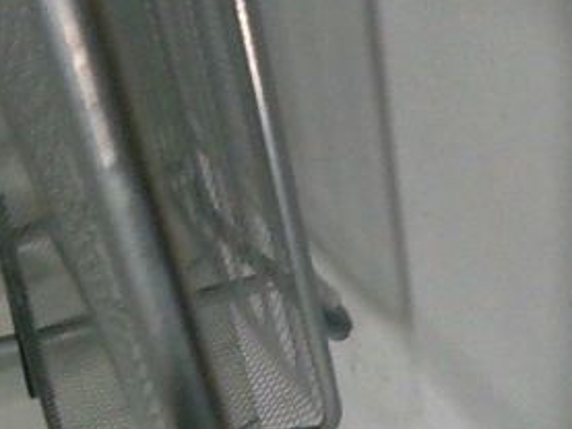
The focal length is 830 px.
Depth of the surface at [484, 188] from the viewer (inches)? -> about 8.0 in
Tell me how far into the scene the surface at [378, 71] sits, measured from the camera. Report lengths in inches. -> about 9.2 in
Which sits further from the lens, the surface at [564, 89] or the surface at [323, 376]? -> the surface at [323, 376]
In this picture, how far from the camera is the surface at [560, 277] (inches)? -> about 7.3 in
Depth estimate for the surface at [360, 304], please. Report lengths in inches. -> about 12.2 in
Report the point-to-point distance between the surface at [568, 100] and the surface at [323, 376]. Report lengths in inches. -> about 5.0 in
